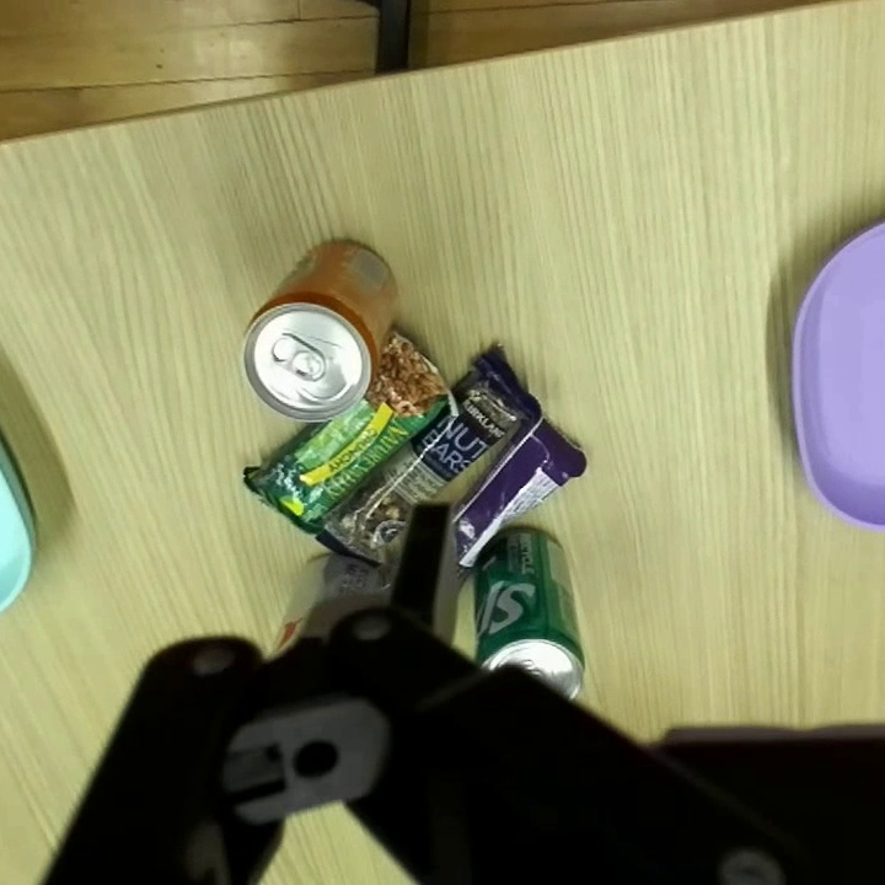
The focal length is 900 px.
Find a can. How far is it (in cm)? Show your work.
Pixel: (526, 622)
Opposite edges: (476, 614), (574, 611)
Size in the image = sqrt((574 - 476)**2 + (614 - 611)**2) = 98 px
Real size ~ 5.1 cm
Depth = focal length * real size / size in the image = 900 * 5.1 / 98 = 46.8 cm
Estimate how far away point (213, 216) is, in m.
0.450
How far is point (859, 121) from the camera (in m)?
0.435
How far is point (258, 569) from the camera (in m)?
0.541
